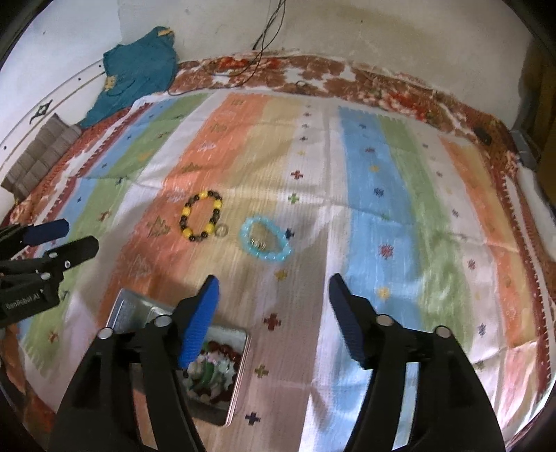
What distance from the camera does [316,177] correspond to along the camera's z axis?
13.41 inches

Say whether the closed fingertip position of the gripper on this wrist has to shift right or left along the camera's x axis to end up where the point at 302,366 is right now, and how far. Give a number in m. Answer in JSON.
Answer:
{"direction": "right", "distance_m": 0.025}

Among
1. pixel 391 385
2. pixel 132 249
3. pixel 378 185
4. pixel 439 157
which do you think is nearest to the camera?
pixel 391 385

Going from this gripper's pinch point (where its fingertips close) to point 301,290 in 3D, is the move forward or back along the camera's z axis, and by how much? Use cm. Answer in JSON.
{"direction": "forward", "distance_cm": 11.0}

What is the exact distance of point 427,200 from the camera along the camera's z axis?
32.7 centimetres

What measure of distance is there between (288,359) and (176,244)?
207mm

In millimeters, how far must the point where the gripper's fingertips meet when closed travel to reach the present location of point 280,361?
120

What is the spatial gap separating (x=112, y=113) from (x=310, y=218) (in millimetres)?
851

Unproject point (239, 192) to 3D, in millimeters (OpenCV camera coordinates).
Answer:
(-58, -54, 321)

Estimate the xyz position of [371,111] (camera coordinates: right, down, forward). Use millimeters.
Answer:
(281, -347, 524)

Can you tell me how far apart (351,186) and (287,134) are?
7.06 inches

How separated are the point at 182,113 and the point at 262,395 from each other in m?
0.62

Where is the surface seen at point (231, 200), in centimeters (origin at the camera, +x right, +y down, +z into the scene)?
(-6.9, -4.1, 31.6)

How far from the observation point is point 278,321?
8.66 inches

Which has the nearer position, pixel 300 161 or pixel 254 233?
pixel 254 233

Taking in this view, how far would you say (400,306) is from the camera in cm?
22.6

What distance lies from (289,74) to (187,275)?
72.7 centimetres

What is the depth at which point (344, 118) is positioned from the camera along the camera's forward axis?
1.564 ft

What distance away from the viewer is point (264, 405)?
0.16 meters

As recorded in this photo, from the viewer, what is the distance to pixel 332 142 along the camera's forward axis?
15.87 inches

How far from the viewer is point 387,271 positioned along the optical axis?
253 millimetres

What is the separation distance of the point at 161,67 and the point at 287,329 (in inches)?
39.68

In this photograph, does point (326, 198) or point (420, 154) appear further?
point (420, 154)

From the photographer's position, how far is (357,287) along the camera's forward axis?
243 millimetres

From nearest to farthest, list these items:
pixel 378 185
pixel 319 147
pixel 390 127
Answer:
pixel 378 185
pixel 319 147
pixel 390 127

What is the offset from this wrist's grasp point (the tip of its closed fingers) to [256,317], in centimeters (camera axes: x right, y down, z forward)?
(-2.4, 6.5, 9.5)

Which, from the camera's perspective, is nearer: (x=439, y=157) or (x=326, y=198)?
(x=326, y=198)
